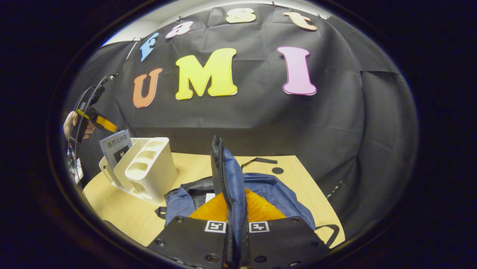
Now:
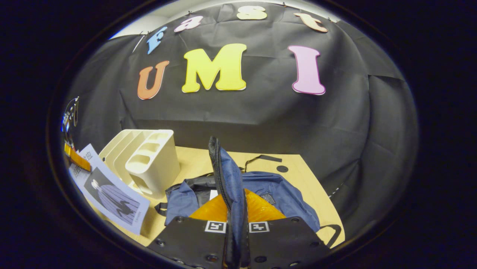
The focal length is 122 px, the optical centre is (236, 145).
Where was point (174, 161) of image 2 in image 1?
[171, 168]
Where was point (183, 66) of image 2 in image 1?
[175, 73]
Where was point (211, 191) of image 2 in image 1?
[207, 194]
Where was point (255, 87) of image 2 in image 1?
[247, 91]
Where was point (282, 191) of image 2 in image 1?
[277, 192]
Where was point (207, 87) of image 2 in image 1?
[200, 94]
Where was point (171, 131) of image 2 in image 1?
[167, 139]
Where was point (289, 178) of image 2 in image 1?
[284, 180]
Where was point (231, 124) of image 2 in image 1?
[225, 129]
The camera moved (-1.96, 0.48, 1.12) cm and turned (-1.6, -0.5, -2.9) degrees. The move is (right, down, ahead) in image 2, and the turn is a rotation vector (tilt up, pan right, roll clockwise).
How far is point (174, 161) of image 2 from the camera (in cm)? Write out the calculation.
Match in image 1: (171, 168)
Lens distortion: too large to triangulate
Depth ≈ 41.8 cm
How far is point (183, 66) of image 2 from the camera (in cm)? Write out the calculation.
Match in image 1: (175, 73)
Lens distortion: too large to triangulate
Depth ≈ 50.7 cm
